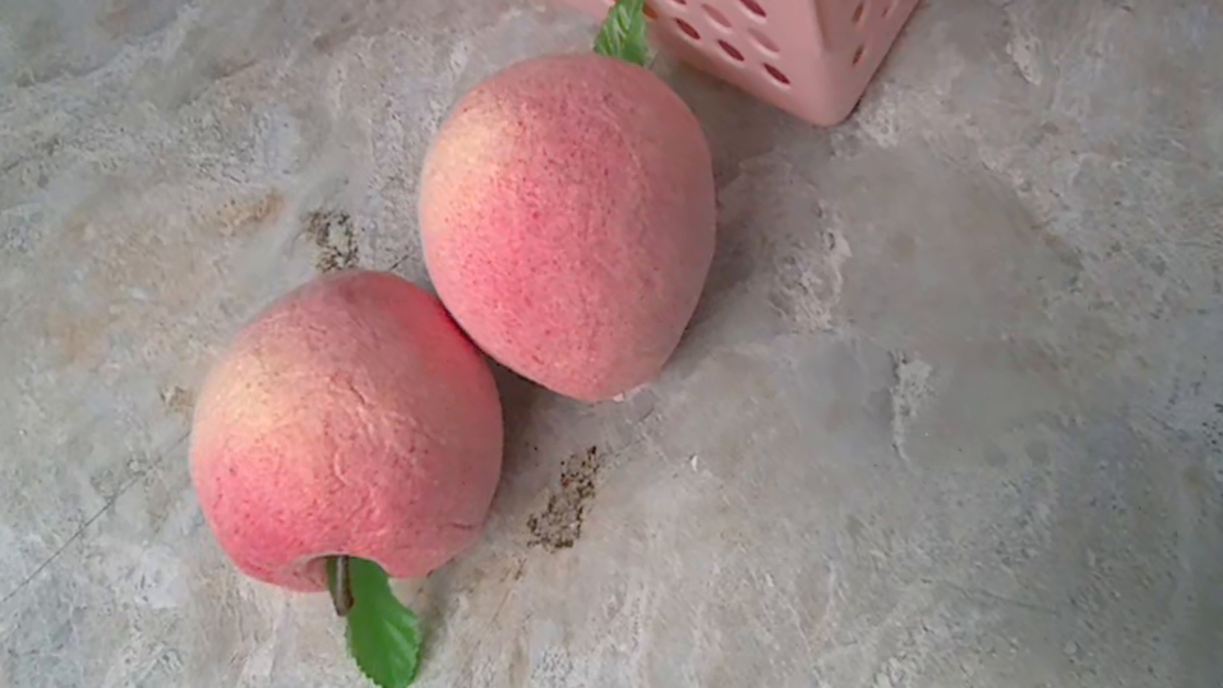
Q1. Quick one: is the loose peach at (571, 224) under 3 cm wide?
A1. No

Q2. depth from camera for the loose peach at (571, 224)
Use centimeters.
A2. Approximately 22.7 cm

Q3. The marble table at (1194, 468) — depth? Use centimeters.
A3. Approximately 23.0 cm

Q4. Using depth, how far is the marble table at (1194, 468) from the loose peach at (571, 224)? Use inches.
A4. Approximately 5.9 in

